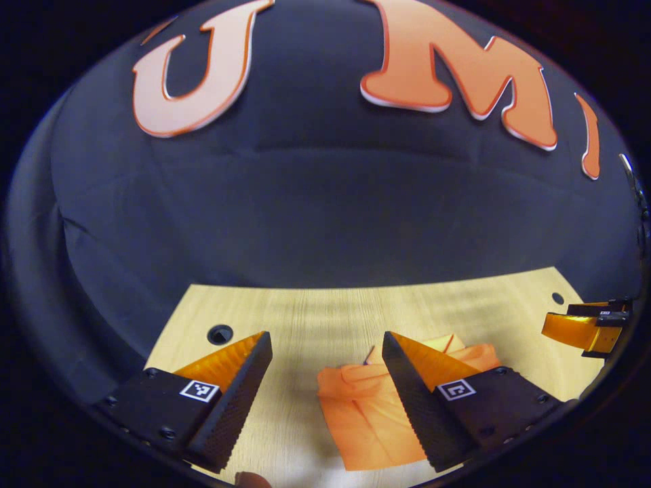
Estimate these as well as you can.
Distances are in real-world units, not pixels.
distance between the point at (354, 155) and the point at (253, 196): 18 cm
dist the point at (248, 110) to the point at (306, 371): 47 cm
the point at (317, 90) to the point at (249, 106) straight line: 10 cm
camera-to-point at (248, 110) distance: 25 cm
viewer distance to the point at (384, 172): 30 cm
